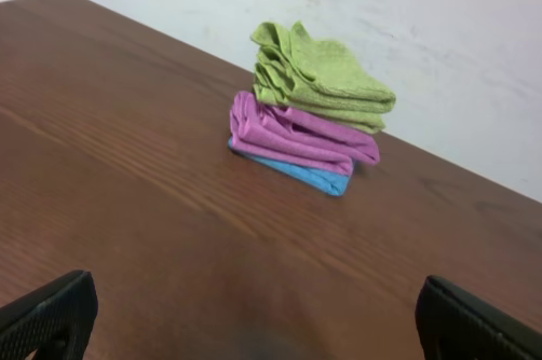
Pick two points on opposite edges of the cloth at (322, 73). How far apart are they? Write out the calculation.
Physical span ≈ 17.3 cm
Edge pixels: (257, 55), (394, 94)
Apparent span = √((394 - 257)² + (94 - 55)²) = 142 px
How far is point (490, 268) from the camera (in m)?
0.428
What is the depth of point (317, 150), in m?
0.420
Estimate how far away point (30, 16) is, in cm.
53.7
